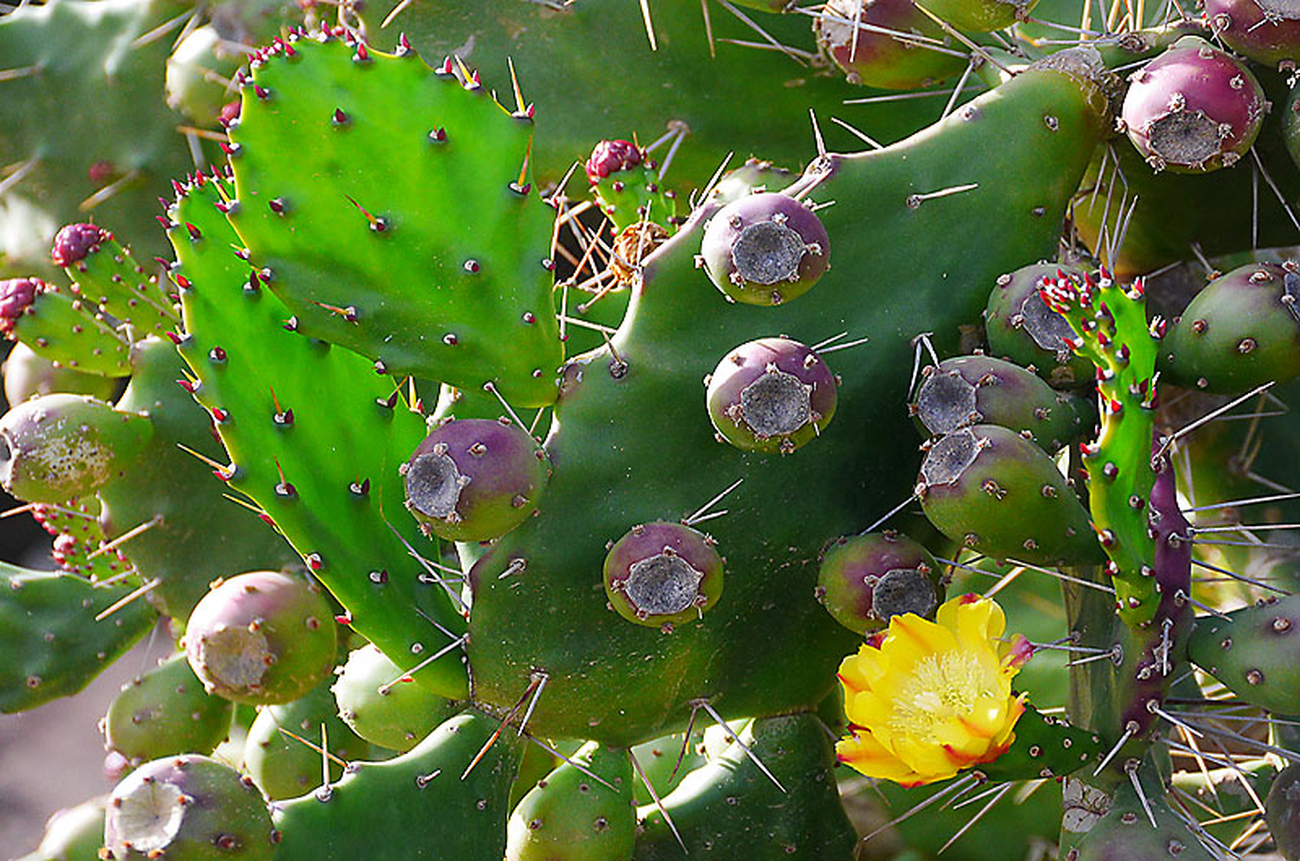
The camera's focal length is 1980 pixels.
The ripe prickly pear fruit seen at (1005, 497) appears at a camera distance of 60.8 cm.
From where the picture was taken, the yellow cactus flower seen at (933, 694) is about 60.1 cm away.
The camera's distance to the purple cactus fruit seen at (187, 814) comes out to 62.2 cm.
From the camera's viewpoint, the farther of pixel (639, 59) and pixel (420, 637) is pixel (639, 59).
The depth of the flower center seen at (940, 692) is 60.1 cm.
